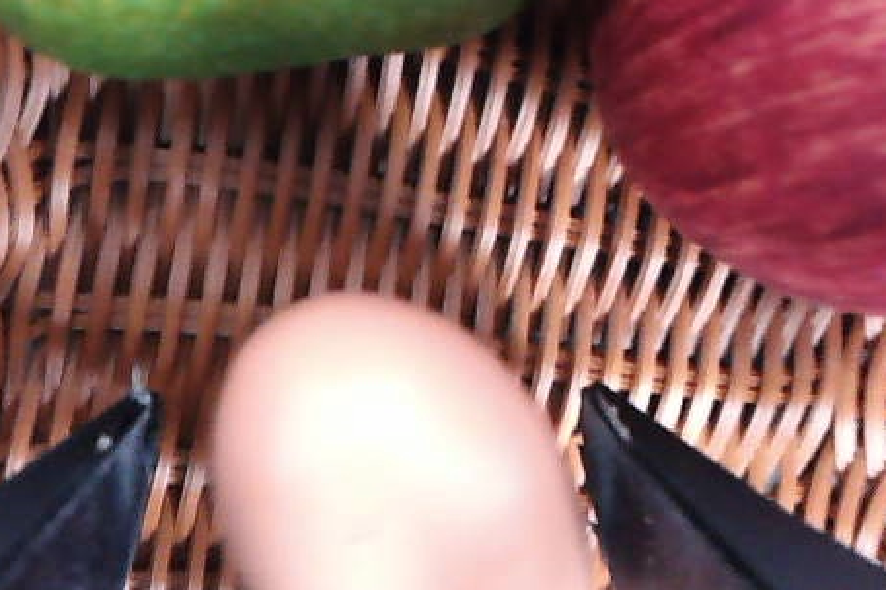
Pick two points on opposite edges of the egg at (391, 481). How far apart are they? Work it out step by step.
Physical size ≈ 4.3 cm
Edge pixels: (213, 481), (571, 481)
Apparent size = 571 − 213 = 358 px
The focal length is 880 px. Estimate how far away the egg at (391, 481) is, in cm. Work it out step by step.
Distance = focal length × physical size ÷ apparent size = 880 × 4.3 ÷ 358 = 10.6 cm
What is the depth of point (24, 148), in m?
0.12
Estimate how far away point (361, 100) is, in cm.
13.0
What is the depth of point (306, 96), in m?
0.13
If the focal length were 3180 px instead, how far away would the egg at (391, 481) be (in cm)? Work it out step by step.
Distance = focal length × physical size ÷ apparent size = 3180 × 4.3 ÷ 358 = 38.2 cm
